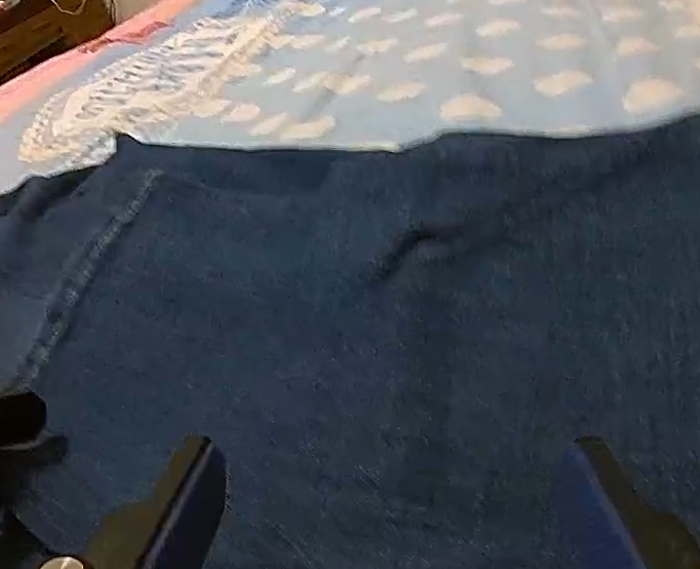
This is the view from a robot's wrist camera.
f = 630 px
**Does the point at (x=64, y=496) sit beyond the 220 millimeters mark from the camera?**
nope

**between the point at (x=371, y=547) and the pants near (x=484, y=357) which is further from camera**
the pants near (x=484, y=357)

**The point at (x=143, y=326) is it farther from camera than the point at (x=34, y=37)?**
nope

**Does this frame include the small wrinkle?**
yep

